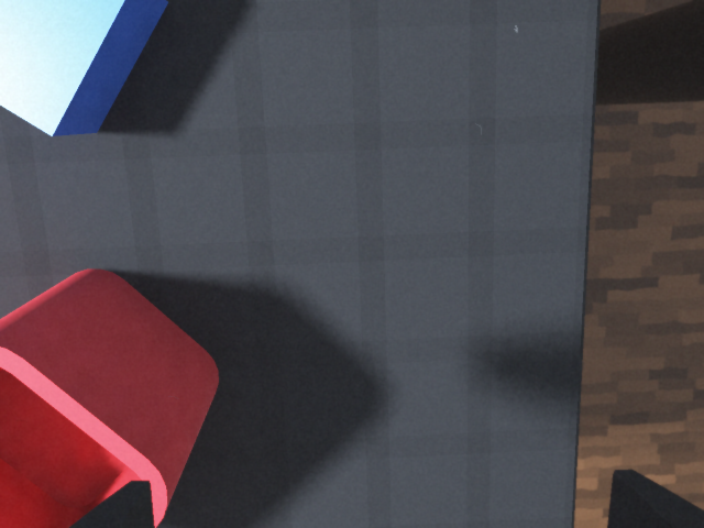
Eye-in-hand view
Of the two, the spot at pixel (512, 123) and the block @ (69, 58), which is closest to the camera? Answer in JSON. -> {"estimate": "block @ (69, 58)"}
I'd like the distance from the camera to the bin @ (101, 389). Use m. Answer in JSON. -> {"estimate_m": 0.176}
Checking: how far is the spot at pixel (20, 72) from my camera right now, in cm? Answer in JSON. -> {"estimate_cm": 18.5}
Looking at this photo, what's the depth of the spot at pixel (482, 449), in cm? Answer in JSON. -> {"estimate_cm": 25.9}
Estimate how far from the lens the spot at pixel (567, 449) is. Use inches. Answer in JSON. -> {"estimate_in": 10.3}
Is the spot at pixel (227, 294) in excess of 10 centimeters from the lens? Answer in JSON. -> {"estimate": true}
